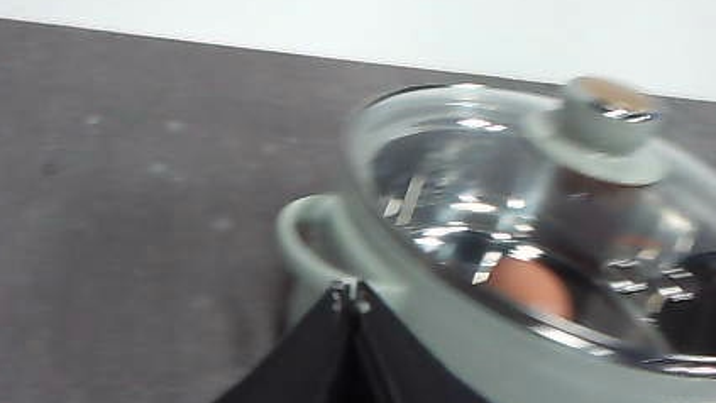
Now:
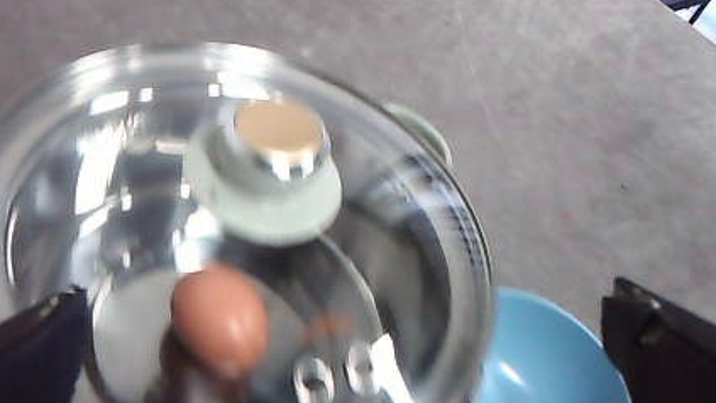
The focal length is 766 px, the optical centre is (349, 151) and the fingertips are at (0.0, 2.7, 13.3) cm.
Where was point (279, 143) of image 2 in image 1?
[615, 98]
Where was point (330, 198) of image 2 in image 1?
[655, 166]
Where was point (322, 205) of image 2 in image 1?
[646, 167]
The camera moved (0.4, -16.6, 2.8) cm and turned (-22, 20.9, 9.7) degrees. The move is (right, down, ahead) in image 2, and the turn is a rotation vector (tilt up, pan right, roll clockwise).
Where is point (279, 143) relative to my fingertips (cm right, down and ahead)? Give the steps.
In image 1: (615, 98)
Lens distortion: small
With the camera's turn undone = (615, 98) rotated by (22, -20.9, -9.7) degrees = (297, -236)
Shift in y = -236 - 143 = -379 px
Pixels from centre = -236 - 151 = -387 px
Depth = (focal length * move down - pixels from centre * move ahead) / shift = (766 * (-16.6) - (-387) * 2.8) / (-379) = (-12715.6 - (-1083.6)) / (-379) = -11632 / (-379) = 30.7 cm
Right of the camera = (x - centre x) * depth / focal length = (279 - 349) * 30.7 / 766 = -2.8 cm
Down from the camera = (y - centre y) * depth / focal length = (143 - 151) * 30.7 / 766 = -0.3 cm
From the fingertips = (right, down, depth) - fingertips = (-2.8, -0.3, 30.7) - (0.0, 2.7, 13.3) = (-2.8, -3.0, 17.4) cm
Would the fingertips close on that exact spot? no
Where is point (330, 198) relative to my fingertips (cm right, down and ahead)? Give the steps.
In image 1: (655, 166)
Lens distortion: small
With the camera's turn undone = (655, 166) rotated by (22, -20.9, -9.7) degrees = (343, -163)
Shift in y = -163 - 198 = -361 px
Pixels from centre = -163 - 151 = -314 px
Depth = (focal length * move down - pixels from centre * move ahead) / shift = (766 * (-16.6) - (-314) * 2.8) / (-361) = (-12715.6 - (-879.2)) / (-361) = -11836.4 / (-361) = 32.8 cm
Right of the camera = (x - centre x) * depth / focal length = (330 - 349) * 32.8 / 766 = -0.8 cm
Down from the camera = (y - centre y) * depth / focal length = (198 - 151) * 32.8 / 766 = 2.0 cm
From the fingertips = (right, down, depth) - fingertips = (-0.8, 2.0, 32.8) - (0.0, 2.7, 13.3) = (-0.8, -0.7, 19.5) cm
Would the fingertips close on that exact spot? no
